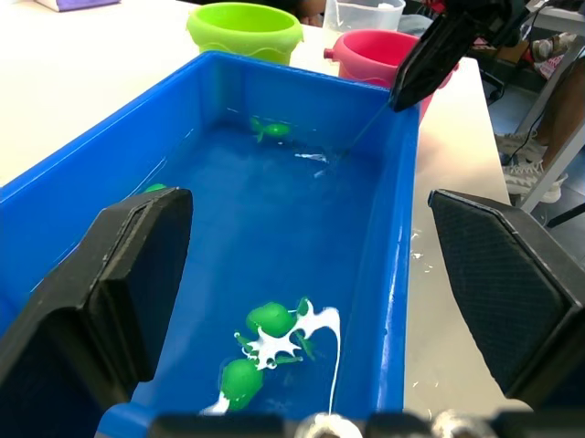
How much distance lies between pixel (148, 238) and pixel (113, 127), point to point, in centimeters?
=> Looks like 18.3 cm.
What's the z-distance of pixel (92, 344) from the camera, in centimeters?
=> Estimated at 5.7 cm.
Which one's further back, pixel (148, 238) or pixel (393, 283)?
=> Pixel (393, 283) is more distant.
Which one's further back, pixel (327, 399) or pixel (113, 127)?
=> That would be pixel (113, 127).
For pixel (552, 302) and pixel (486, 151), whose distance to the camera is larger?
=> Pixel (486, 151).
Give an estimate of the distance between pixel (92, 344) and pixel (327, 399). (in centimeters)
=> That's roughly 13.7 cm.
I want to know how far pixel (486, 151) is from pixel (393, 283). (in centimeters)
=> About 32.7 cm apart.
